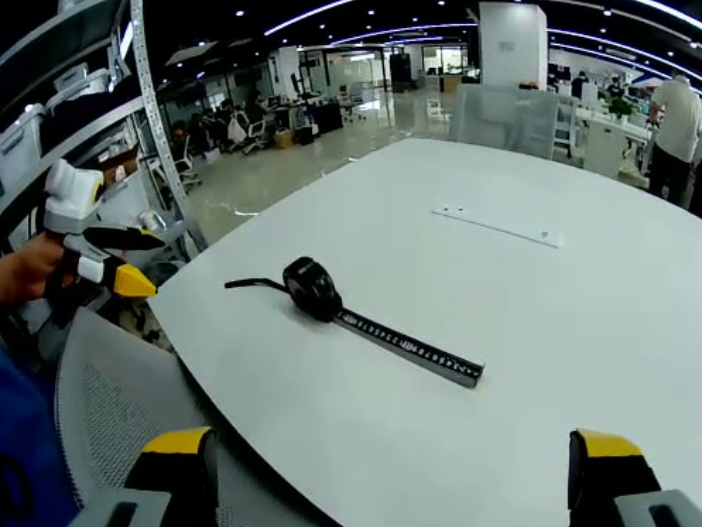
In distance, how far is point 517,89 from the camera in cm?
92.9

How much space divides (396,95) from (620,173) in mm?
4721

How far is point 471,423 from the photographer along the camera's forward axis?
0.279 meters

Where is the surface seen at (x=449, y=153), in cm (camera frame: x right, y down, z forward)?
(34.8, -41.0, 100.2)

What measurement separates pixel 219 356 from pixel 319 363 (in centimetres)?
17.4

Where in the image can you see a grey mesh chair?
[116, 397]

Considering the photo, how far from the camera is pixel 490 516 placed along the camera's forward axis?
18.9cm

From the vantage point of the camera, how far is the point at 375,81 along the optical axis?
578.0cm

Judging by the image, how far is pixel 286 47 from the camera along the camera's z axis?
512.9 cm

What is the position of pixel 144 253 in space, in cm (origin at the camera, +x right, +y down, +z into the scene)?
(-82.4, -6.2, 99.0)

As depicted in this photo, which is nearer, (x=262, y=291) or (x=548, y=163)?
(x=262, y=291)

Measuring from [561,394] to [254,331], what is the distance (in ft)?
1.487

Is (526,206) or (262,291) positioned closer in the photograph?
(262,291)

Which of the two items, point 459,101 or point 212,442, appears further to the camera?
point 459,101

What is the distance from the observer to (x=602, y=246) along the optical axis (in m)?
0.469

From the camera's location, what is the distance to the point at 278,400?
1.146ft

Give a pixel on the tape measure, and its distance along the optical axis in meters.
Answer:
(312, 288), 0.421 meters

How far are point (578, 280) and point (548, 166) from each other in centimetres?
64.2

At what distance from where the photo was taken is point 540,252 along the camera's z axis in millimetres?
488
